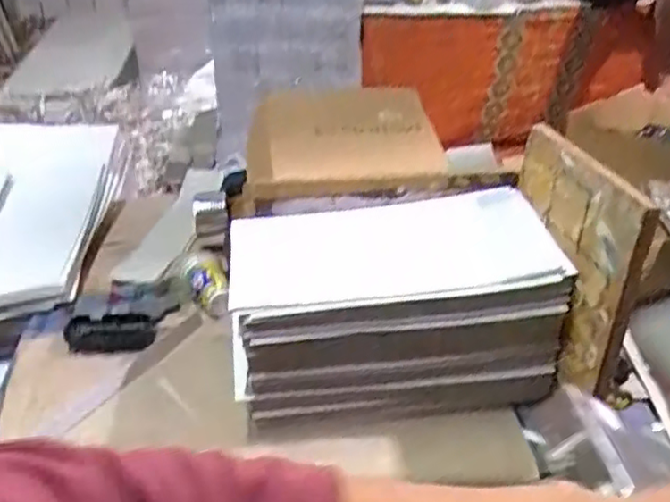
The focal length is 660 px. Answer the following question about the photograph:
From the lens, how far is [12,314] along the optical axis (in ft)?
3.119

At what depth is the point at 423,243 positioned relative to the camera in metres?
0.877

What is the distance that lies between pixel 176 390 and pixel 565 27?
2142 millimetres

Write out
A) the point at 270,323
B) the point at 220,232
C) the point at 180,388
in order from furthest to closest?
the point at 220,232
the point at 180,388
the point at 270,323

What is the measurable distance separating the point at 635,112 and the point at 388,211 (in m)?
0.844

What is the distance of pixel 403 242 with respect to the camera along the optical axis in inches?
34.70

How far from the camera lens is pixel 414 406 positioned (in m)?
0.771

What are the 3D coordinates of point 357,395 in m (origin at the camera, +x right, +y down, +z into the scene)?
(0.026, 0.164, 0.755)

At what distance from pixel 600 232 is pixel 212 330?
517 millimetres

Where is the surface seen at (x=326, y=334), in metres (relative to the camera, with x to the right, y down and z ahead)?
(-0.009, 0.090, 0.716)

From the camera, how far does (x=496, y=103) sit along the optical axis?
2.634 metres

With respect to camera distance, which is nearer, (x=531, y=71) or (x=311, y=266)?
(x=311, y=266)

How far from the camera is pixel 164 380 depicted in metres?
0.852

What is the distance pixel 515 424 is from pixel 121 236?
28.65 inches

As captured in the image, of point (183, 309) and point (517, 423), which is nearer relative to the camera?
point (517, 423)

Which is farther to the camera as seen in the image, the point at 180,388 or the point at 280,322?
the point at 180,388

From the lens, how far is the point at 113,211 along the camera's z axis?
1213mm

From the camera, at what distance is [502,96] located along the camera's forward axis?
2.616 m

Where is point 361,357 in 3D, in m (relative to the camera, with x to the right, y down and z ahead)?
(0.029, 0.118, 0.734)

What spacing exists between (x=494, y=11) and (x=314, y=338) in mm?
2022

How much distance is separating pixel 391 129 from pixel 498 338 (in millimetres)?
423

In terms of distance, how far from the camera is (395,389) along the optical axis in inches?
29.90

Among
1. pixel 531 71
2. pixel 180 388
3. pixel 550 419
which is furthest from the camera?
pixel 531 71
